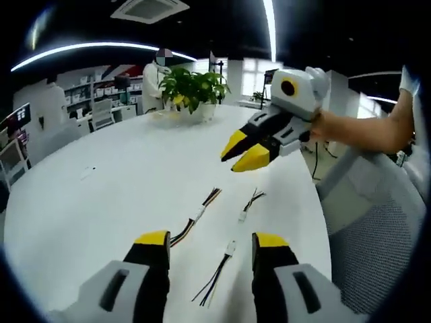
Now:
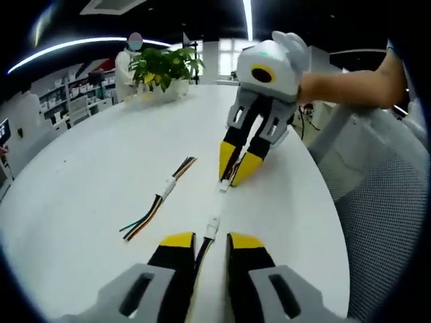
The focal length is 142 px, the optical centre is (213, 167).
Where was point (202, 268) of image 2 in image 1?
[219, 279]
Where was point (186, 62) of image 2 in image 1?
[213, 87]
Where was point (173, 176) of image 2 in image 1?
[203, 205]
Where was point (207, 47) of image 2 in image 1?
[231, 65]
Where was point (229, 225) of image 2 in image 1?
[244, 246]
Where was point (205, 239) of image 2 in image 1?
[225, 255]
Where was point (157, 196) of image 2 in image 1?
[190, 220]
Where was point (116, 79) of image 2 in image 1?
[142, 88]
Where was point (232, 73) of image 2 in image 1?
[254, 94]
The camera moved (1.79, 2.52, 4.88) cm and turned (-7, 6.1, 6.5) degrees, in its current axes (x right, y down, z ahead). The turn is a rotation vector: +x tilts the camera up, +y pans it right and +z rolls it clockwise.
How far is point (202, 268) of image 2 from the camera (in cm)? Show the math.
Match in image 1: (219, 279)
Lens distortion: too large to triangulate
Estimated depth ≈ 10.1 cm
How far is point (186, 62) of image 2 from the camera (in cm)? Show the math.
Match in image 1: (213, 87)
Lens distortion: too large to triangulate
Estimated depth ≈ 54.6 cm
